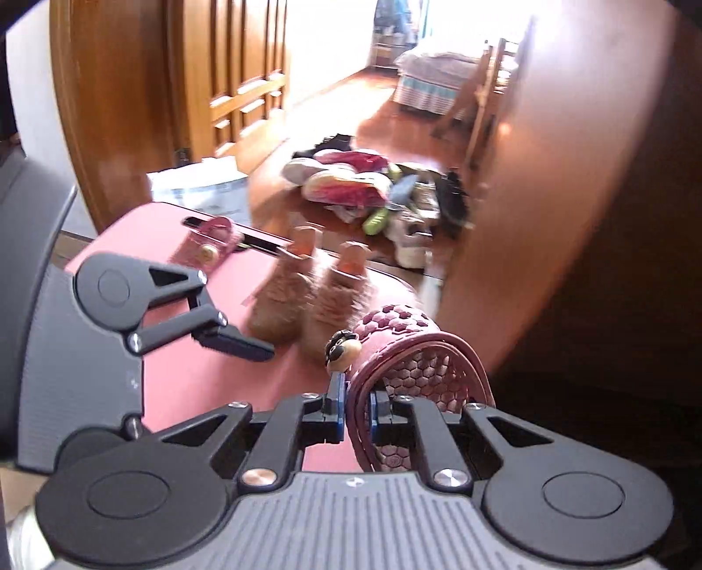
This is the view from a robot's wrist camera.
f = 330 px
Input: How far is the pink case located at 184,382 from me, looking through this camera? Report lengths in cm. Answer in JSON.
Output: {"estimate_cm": 33.1}
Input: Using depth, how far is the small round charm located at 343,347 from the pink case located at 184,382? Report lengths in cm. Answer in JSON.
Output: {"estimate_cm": 26.3}
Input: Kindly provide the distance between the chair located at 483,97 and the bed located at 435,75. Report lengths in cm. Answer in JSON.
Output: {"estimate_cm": 77.6}
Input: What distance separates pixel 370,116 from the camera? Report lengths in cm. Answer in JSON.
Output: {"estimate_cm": 187.9}
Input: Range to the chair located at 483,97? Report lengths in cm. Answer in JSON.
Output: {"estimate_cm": 118.9}
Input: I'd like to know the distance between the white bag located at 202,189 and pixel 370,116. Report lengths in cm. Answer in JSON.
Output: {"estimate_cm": 165.2}
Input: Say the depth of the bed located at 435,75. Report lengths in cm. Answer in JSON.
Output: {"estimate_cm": 172.3}
